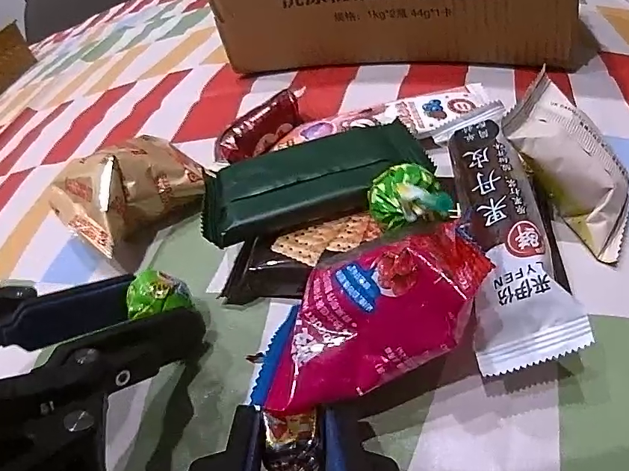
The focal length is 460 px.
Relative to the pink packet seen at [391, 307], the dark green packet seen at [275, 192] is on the left in the image.
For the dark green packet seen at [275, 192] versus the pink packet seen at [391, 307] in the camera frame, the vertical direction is up.
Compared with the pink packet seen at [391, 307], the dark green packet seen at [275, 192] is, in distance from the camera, farther.
